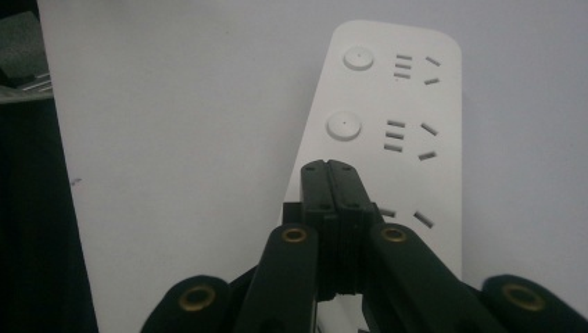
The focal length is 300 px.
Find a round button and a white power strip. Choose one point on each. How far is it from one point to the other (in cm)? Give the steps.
Round button: at (344, 124), depth ≈ 13.1 cm
White power strip: at (384, 122), depth ≈ 13.3 cm
Gap across the image ≈ 1.8 cm
Depth gap = 13.3 - 13.1 = 0.2 cm
Total distance = √(gap across the image² + depth gap²) = √(1.8² + 0.2²) = 1.8 cm
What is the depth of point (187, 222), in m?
0.145
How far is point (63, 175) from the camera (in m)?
0.162
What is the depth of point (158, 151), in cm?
16.4
